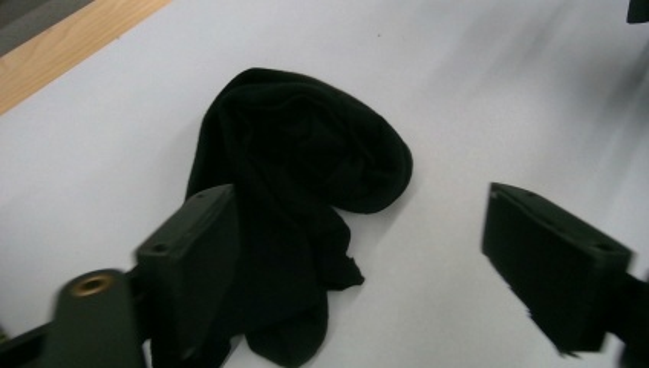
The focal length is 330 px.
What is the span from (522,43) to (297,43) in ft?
0.755

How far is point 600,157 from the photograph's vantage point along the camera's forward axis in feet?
0.933

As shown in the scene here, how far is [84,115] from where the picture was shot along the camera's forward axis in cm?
29.5

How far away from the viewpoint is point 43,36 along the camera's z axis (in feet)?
1.175

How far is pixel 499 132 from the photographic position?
0.294m

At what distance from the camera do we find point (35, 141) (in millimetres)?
283

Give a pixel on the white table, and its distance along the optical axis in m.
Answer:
(475,100), 0.308 m

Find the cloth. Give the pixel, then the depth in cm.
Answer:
(299, 207), 21.5 cm

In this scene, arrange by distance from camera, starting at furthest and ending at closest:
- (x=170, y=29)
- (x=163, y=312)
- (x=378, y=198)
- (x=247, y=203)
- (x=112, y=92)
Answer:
(x=170, y=29)
(x=112, y=92)
(x=378, y=198)
(x=247, y=203)
(x=163, y=312)

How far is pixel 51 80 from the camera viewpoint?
0.334 metres

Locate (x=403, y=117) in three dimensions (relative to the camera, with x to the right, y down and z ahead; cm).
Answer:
(7.1, -6.0, 29.9)

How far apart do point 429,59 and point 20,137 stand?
1.240 feet

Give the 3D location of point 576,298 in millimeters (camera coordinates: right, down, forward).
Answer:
(50, 23, 66)

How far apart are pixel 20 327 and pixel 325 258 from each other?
0.212m

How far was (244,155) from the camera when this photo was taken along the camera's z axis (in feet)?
0.667

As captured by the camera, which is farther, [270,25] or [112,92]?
[270,25]

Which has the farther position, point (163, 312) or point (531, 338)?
point (531, 338)

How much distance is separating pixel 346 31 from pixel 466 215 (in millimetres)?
218

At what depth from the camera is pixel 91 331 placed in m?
0.050
